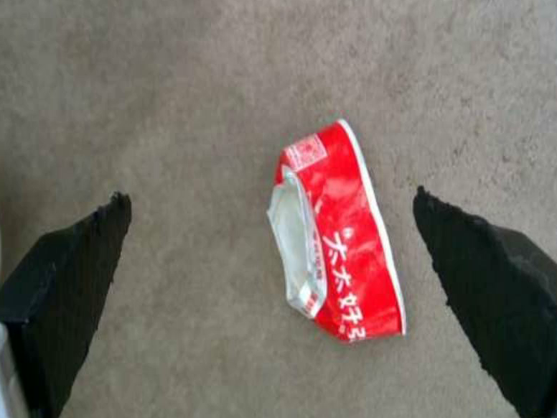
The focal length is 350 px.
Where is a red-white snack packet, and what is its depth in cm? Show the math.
Location: (335, 236)
Edge pixels: (279, 250), (384, 224)
Apparent size = √((384 − 279)² + (250 − 224)²) = 108 px
Real size ≈ 10.3 cm
Depth = focal length × real size ÷ apparent size = 350 × 10.3 ÷ 108 = 33.4 cm
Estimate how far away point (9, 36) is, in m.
0.492
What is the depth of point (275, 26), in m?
0.411
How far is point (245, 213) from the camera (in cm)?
38.1
